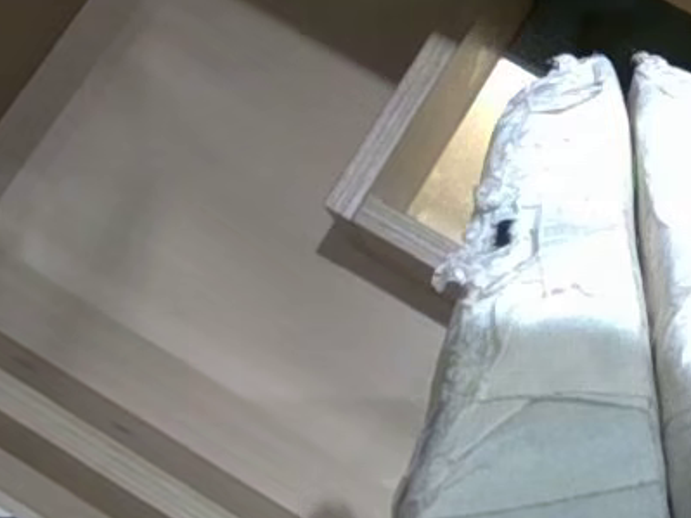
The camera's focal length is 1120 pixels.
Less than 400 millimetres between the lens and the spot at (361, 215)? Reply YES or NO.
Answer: NO
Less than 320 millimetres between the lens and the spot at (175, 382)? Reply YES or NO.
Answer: NO
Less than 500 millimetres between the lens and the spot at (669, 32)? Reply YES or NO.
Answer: NO
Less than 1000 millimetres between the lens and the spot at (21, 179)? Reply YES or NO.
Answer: YES
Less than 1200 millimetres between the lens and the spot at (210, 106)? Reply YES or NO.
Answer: YES
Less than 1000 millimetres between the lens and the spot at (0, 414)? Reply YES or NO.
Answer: YES
